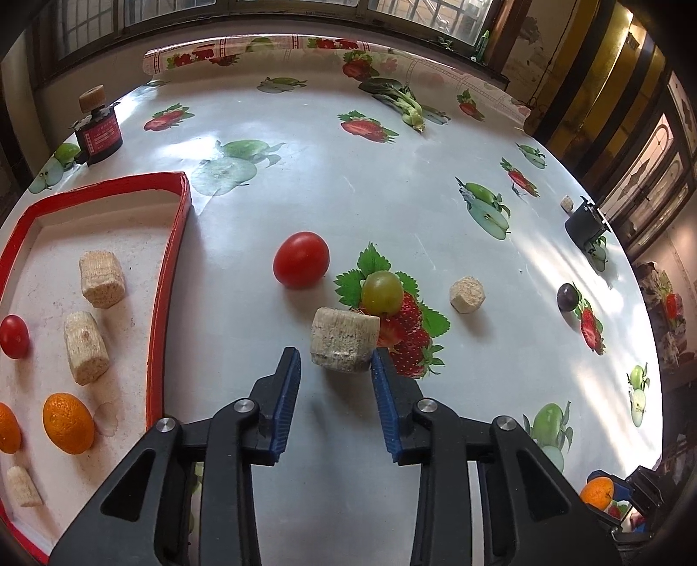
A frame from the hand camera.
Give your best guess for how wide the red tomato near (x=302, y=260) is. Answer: 3.5 centimeters.
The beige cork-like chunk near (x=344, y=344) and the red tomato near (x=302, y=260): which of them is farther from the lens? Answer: The red tomato.
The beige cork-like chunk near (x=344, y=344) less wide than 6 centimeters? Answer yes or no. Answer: Yes.
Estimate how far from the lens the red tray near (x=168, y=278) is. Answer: 13.2 centimeters.
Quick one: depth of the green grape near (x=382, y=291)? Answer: 15.0 centimeters.
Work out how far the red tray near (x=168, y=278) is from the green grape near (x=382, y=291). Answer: 12.3 centimeters.
